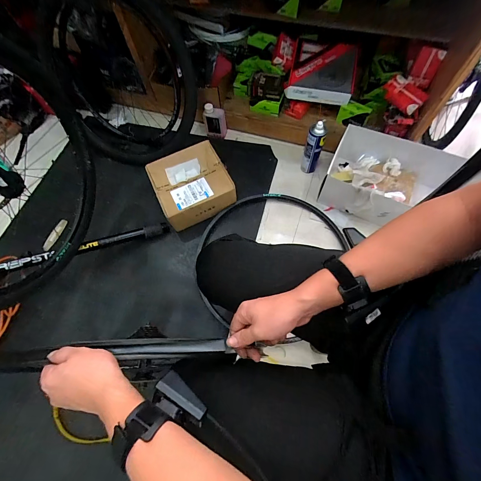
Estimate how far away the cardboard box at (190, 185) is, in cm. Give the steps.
Edge pixels: (158, 201), (226, 169)
True size ~ 29.3 cm
Size in the image = sqrt((226 - 158)**2 + (201 - 169)**2) = 75 px
Focal length ~ 270 px
Distance = focal length * true size / size in the image = 270 * 29.3 / 75 = 105.5 cm
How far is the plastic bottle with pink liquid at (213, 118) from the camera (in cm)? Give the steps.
Edge pixels: (211, 103), (218, 138)
True size ~ 15.2 cm
Size in the image = sqrt((218 - 211)**2 + (138 - 103)**2) = 36 px
Distance = focal length * true size / size in the image = 270 * 15.2 / 36 = 114.0 cm
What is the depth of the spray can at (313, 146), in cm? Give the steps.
Edge pixels: (321, 119), (307, 173)
True size ~ 21.9 cm
Size in the image = sqrt((321 - 307)**2 + (173 - 119)**2) = 56 px
Distance = focal length * true size / size in the image = 270 * 21.9 / 56 = 105.6 cm
